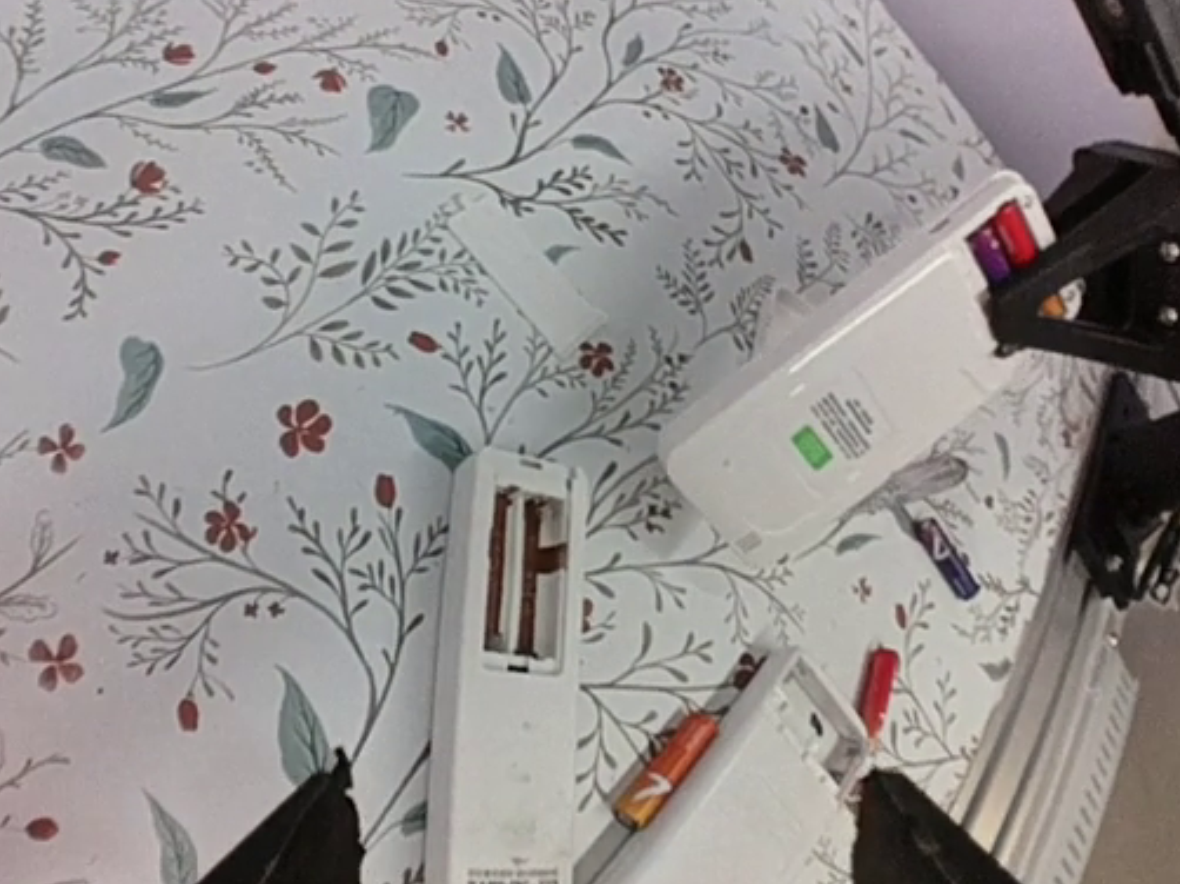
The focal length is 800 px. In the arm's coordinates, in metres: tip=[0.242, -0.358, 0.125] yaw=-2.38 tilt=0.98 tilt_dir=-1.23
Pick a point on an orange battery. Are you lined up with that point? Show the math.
Orange battery: pixel (682, 753)
Going straight down, the gripper lands at: (362, 768)
Gap right in the picture ≈ 0.096 m
Gap up in the picture ≈ 0.007 m
Picture right, in the arm's axes = (cos(yaw), sin(yaw)) = (cos(-2.38), sin(-2.38)) = (-0.724, -0.690)
Picture up, in the arm's axes = (-sin(yaw), cos(yaw)) = (0.690, -0.724)
Move = gap right * picture right + gap up * picture up = 0.096 * (-0.724, -0.690) + 0.007 * (0.690, -0.724) = (-0.065, -0.071) m
New position = tip + move = (0.242, -0.358) + (-0.065, -0.071) = (0.177, -0.429) m
Length of the move = sqrt((-0.065)^2 + (-0.071)^2) = 0.096 m
Lined up (within 0.02 m)? 0.096 >= 0.02, so no
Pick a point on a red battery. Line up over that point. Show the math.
Red battery: pixel (880, 678)
Going straight down, the gripper lands at: (362, 768)
Gap right in the picture ≈ 0.192 m
Gap up in the picture ≈ 0.031 m
Picture right, in the arm's axes = (cos(yaw), sin(yaw)) = (cos(-2.38), sin(-2.38)) = (-0.724, -0.690)
Picture up, in the arm's axes = (-sin(yaw), cos(yaw)) = (0.690, -0.724)
Move = gap right * picture right + gap up * picture up = 0.192 * (-0.724, -0.690) + 0.031 * (0.690, -0.724) = (-0.118, -0.155) m
New position = tip + move = (0.242, -0.358) + (-0.118, -0.155) = (0.124, -0.513) m
Length of the move = sqrt((-0.118)^2 + (-0.155)^2) = 0.195 m
Lined up before the move (within 0.02 m)? 0.195 >= 0.02, so no
